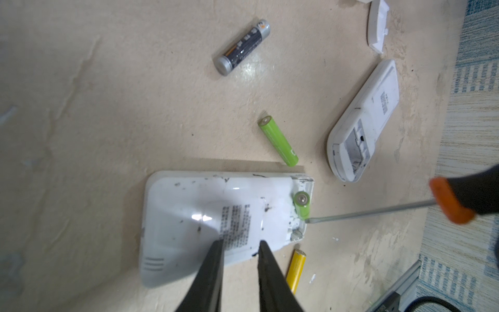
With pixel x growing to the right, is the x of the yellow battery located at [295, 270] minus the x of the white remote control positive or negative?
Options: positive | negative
positive

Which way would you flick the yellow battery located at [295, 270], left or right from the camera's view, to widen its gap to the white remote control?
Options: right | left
right

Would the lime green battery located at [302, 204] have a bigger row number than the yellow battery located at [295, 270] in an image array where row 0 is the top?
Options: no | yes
no

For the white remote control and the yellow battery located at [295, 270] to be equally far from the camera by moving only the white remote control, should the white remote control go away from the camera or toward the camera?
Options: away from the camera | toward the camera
away from the camera

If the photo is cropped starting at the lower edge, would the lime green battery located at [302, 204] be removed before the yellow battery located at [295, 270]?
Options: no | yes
no

